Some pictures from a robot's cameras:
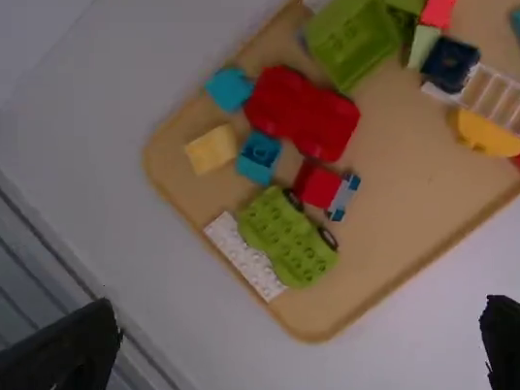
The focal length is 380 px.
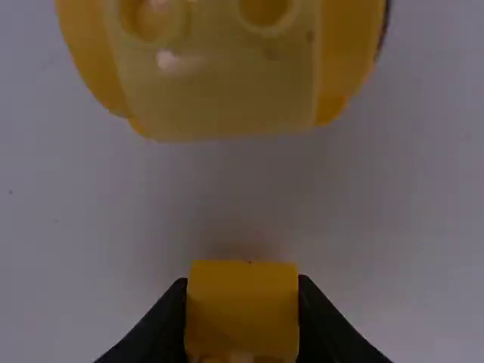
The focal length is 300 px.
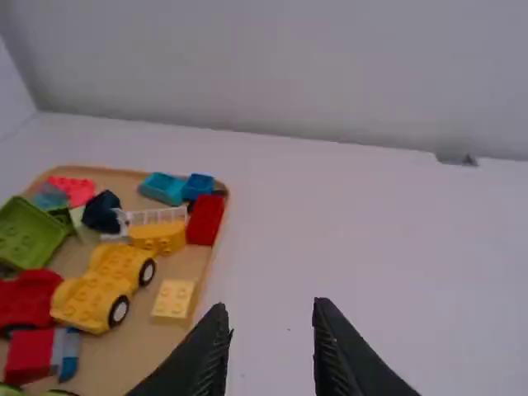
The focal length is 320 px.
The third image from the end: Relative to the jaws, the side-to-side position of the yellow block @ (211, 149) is 8.3 centimetres left.
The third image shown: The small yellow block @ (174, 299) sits 24.0 centimetres from the gripper's fingertips.
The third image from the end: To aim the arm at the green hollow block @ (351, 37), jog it 4.4 centimetres right and 4.1 centimetres up.
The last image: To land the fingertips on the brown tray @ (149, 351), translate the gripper 11.0 centimetres left, 17.6 centimetres down and 13.0 centimetres forward.
